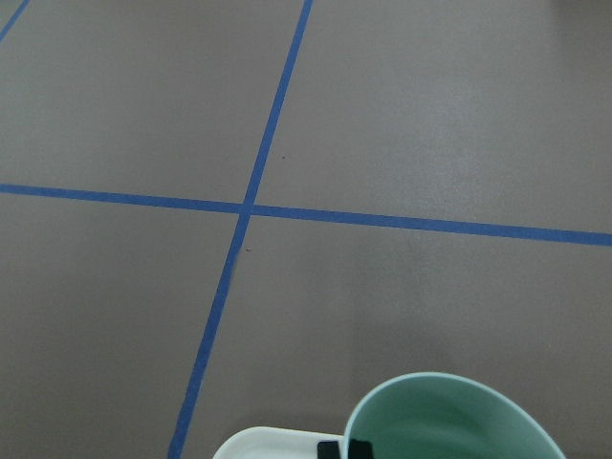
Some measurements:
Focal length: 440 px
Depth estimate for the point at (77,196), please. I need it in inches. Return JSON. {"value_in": 16.7}
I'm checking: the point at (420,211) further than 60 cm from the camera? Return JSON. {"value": false}
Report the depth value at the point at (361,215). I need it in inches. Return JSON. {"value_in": 14.5}
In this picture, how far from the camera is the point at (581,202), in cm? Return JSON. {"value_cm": 34.3}
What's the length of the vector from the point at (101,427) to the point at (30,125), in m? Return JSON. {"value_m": 0.340}
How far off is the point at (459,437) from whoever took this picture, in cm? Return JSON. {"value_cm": 19.5}
